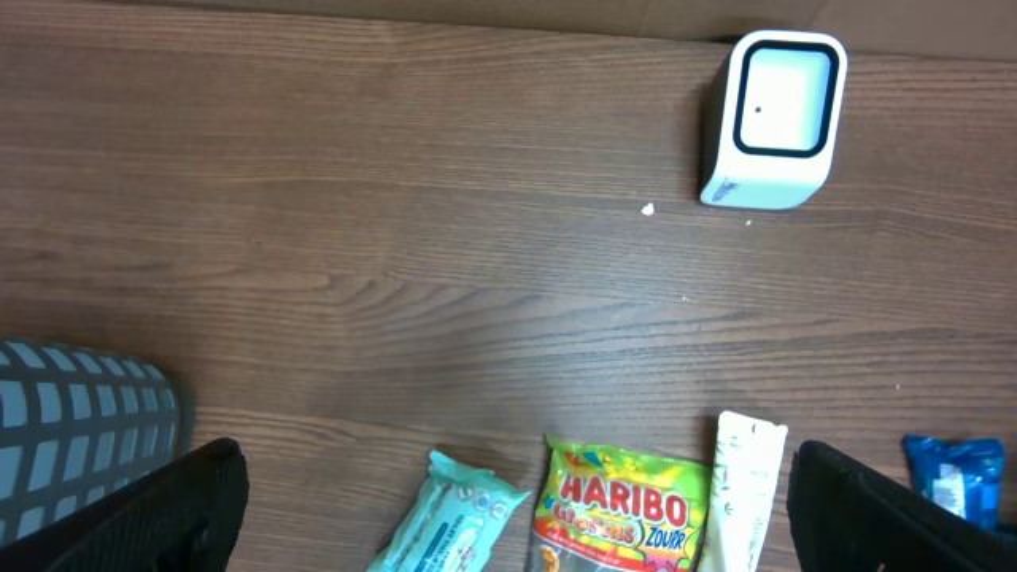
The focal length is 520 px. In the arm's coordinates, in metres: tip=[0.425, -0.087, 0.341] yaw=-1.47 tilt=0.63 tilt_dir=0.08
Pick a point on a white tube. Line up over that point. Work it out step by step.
White tube: pixel (750, 437)
Where the gripper would land: (504, 401)
Offset right in the picture ≈ 0.192 m
Offset up in the picture ≈ -0.025 m
Picture right, in the arm's axes = (cos(yaw), sin(yaw)) = (cos(-1.47), sin(-1.47)) = (0.101, -0.995)
Picture up, in the arm's axes = (-sin(yaw), cos(yaw)) = (0.995, 0.101)
Move = offset right * picture right + offset up * picture up = 0.192 * (0.101, -0.995) + (-0.025) * (0.995, 0.101) = (-0.005, -0.194) m
New position = tip + move = (0.425, -0.087) + (-0.005, -0.194) = (0.420, -0.281) m
Length of the move = sqrt((-0.005)^2 + (-0.194)^2) = 0.194 m
Already lined up (within 0.02 m)? 0.194 >= 0.02, so no
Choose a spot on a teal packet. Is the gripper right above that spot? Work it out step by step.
Teal packet: pixel (467, 501)
Where the gripper would land: (504, 401)
Offset right in the picture ≈ -0.027 m
Offset up in the picture ≈ -0.074 m
Picture right, in the arm's axes = (cos(yaw), sin(yaw)) = (cos(-1.47), sin(-1.47)) = (0.101, -0.995)
Picture up, in the arm's axes = (-sin(yaw), cos(yaw)) = (0.995, 0.101)
Move = offset right * picture right + offset up * picture up = -0.027 * (0.101, -0.995) + (-0.074) * (0.995, 0.101) = (-0.076, 0.019) m
New position = tip + move = (0.425, -0.087) + (-0.076, 0.019) = (0.349, -0.068) m
Length of the move = sqrt((-0.076)^2 + 0.019^2) = 0.078 m
Lined up (within 0.02 m)? 0.078 >= 0.02, so no
